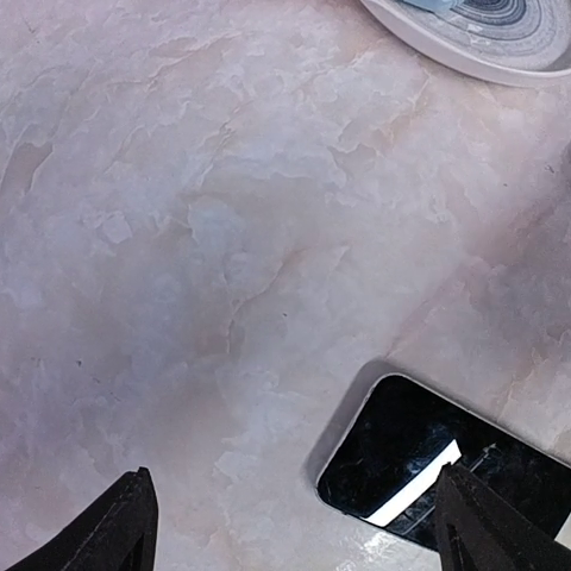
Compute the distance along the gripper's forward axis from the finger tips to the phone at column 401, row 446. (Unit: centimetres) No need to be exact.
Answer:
Approximately 7 cm.
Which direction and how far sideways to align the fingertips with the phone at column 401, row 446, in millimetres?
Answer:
From here, 52 mm right.
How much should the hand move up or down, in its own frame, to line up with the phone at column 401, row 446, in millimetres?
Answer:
Move 63 mm down.
